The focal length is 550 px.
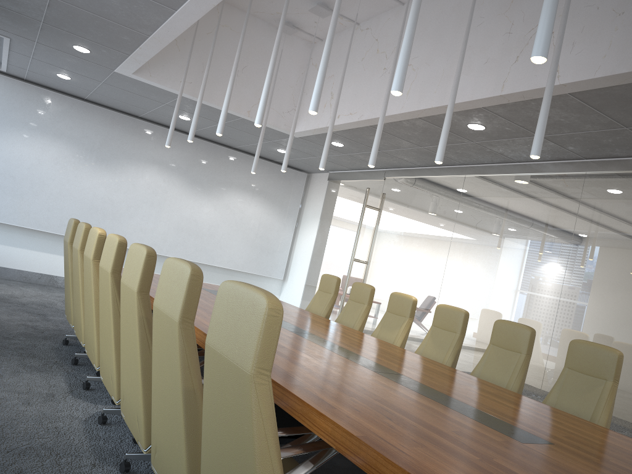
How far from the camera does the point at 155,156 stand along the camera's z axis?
10740 mm

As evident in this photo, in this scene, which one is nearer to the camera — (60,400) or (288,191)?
(60,400)

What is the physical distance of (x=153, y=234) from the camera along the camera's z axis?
427 inches

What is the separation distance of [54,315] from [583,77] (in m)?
7.02

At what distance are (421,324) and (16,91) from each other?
7.90 meters

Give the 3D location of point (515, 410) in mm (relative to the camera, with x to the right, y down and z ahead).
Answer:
(1278, 1112, 3515)

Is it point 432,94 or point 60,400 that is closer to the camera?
point 60,400

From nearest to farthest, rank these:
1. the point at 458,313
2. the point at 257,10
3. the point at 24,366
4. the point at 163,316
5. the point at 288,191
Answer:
the point at 163,316, the point at 24,366, the point at 458,313, the point at 257,10, the point at 288,191

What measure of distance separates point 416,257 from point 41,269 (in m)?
6.80

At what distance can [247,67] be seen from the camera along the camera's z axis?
27.6 ft

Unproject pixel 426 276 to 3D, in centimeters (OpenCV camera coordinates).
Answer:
(175, 62, 869)

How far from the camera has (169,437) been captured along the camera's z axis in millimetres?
2569

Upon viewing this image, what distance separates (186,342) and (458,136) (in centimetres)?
543

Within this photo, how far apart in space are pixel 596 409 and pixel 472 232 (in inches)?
163

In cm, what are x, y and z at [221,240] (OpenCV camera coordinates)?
(-199, 7, 1158)

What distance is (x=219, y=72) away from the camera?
26.9ft

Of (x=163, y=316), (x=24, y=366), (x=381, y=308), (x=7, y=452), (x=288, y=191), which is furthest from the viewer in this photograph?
(x=288, y=191)

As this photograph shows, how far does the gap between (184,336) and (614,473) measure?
6.74 feet

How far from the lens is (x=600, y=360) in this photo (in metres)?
4.29

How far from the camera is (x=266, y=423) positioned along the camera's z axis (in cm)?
173

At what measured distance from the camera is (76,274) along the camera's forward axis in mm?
5317

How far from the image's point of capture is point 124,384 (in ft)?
11.4

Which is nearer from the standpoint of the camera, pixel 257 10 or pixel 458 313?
pixel 458 313
